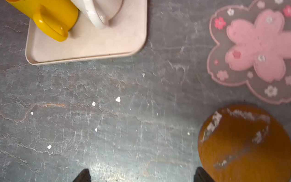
Give the 3D distance separating the flower at (266, 46) and the scuffed disc at (246, 151).
About 14.1 centimetres, straight-line.

How much distance lies between the spot at (152, 42) and the spot at (212, 120), point to point?
They're about 15.2 centimetres apart.

Based on this photo, what's the distance between the spot at (283, 49) and the spot at (248, 181)?
That's roughly 17.3 centimetres.

how far is the spot at (66, 141) from the spot at (135, 111) in real life
Approximately 14.1 centimetres.

Which one is closer to the lens, the scuffed disc at (246, 151) or the spot at (66, 141), in this image?
The nearer one is the scuffed disc at (246, 151).

I'd like the distance from the camera to the flower at (266, 46).
Its depth is about 22.7 centimetres.

